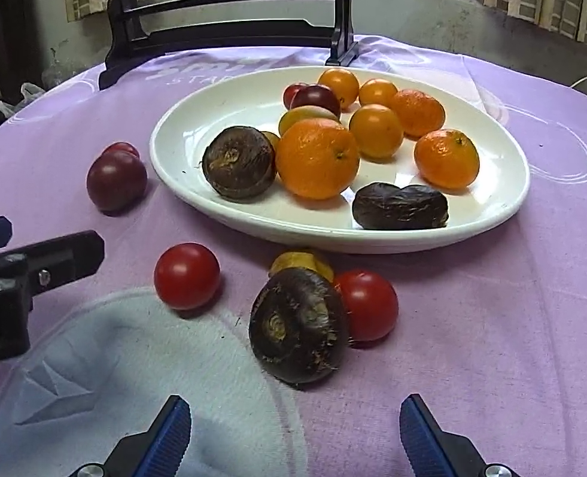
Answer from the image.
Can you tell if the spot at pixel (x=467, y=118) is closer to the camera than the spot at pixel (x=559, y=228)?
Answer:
nope
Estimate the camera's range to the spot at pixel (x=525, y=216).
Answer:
about 0.211 m
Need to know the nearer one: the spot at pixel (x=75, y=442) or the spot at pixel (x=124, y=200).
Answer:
the spot at pixel (x=75, y=442)
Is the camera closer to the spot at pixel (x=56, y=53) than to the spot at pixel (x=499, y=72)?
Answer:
nope
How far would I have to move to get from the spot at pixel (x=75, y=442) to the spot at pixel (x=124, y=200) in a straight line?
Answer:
about 0.152 m
